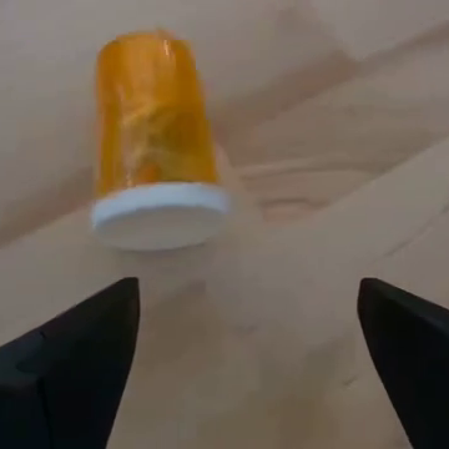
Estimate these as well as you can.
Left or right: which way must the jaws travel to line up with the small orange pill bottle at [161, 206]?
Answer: left
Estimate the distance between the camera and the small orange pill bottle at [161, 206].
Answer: roughly 11.9 centimeters
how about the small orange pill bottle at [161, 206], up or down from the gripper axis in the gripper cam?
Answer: up
